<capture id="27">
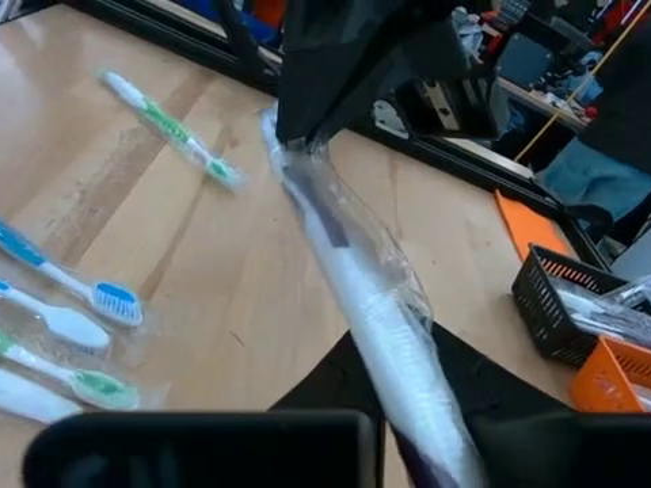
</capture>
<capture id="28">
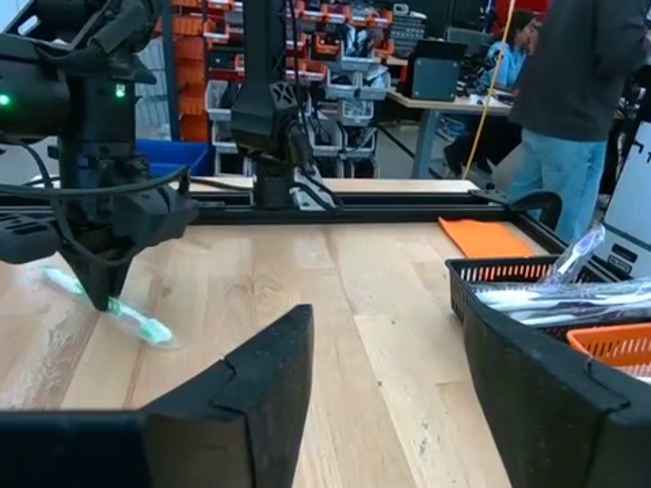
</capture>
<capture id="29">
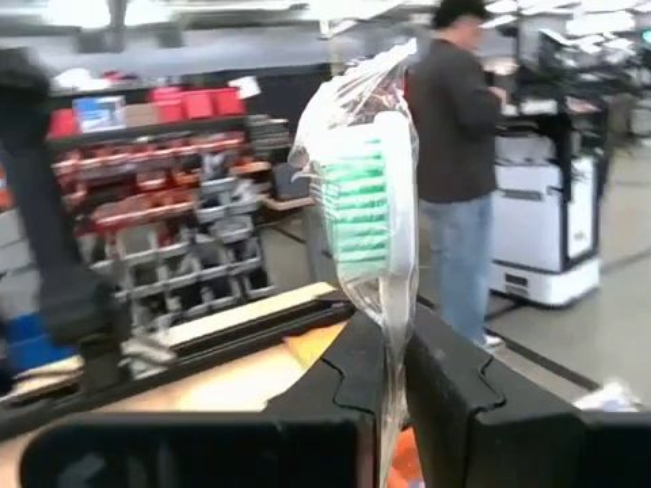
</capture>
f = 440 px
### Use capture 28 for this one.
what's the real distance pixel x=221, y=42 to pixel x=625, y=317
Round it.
204 cm

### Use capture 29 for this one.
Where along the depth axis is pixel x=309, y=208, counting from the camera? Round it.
255 cm

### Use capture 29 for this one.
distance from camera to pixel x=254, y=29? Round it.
450 cm

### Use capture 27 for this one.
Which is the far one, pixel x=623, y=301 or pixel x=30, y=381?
pixel x=623, y=301

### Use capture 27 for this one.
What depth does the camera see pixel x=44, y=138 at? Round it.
33 cm

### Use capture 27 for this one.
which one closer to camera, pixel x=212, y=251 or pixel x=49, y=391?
pixel x=49, y=391

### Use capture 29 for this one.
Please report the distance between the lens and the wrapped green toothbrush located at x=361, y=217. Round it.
9 cm

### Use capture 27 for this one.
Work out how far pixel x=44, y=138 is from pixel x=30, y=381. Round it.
20 cm

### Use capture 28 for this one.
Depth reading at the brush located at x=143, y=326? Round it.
39 cm

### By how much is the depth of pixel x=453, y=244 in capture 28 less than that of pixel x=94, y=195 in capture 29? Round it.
141 cm

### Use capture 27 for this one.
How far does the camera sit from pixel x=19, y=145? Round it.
32 cm

